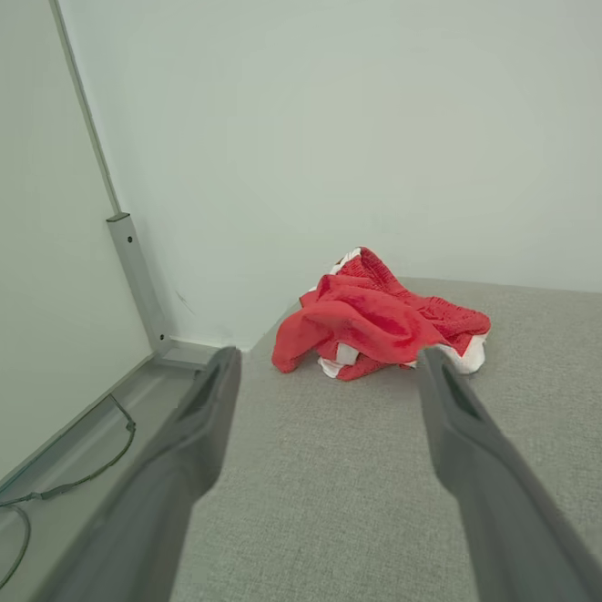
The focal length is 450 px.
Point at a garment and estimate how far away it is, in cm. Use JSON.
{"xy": [379, 320], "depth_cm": 33.9}
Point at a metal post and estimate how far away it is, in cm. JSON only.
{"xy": [131, 272], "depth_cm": 84.5}
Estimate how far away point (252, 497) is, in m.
0.291
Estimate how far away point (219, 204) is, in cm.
77.6
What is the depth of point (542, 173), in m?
0.577
